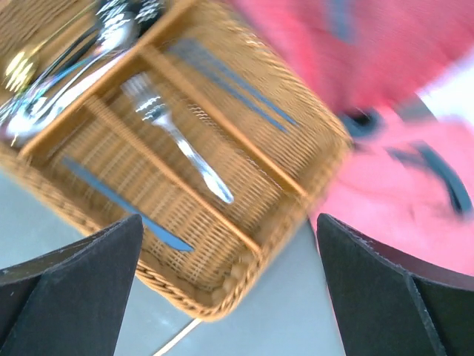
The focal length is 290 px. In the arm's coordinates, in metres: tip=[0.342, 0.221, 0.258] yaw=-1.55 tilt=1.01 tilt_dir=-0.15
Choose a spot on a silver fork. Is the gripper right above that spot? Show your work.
Silver fork: pixel (153, 110)
Going straight down, the gripper lands at: (185, 216)
Error right in the picture ≈ -0.043 m
Error up in the picture ≈ 0.132 m
Picture right, in the arm's axes = (cos(yaw), sin(yaw)) = (cos(-1.55), sin(-1.55)) = (0.021, -1.000)
Picture up, in the arm's axes = (-sin(yaw), cos(yaw)) = (1.000, 0.021)
Move = error right × picture right + error up × picture up = -0.043 × (0.021, -1.000) + 0.132 × (1.000, 0.021) = (0.131, 0.046) m
New position = tip + move = (0.342, 0.221) + (0.131, 0.046) = (0.473, 0.267) m
Distance to move = √(0.131² + 0.046²) = 0.139 m
Lined up (within 0.02 m)? 0.139 ≥ 0.02, so no
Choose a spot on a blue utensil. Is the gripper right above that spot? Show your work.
Blue utensil: pixel (175, 242)
Going straight down, the gripper lands at: (185, 216)
Error right in the picture ≈ -0.012 m
Error up in the picture ≈ -0.033 m
Picture right, in the arm's axes = (cos(yaw), sin(yaw)) = (cos(-1.55), sin(-1.55)) = (0.021, -1.000)
Picture up, in the arm's axes = (-sin(yaw), cos(yaw)) = (1.000, 0.021)
Move = error right × picture right + error up × picture up = -0.012 × (0.021, -1.000) + (-0.033) × (1.000, 0.021) = (-0.033, 0.011) m
New position = tip + move = (0.342, 0.221) + (-0.033, 0.011) = (0.309, 0.232) m
Distance to move = √((-0.033)² + 0.011²) = 0.035 m
Lined up (within 0.02 m)? 0.035 ≥ 0.02, so no
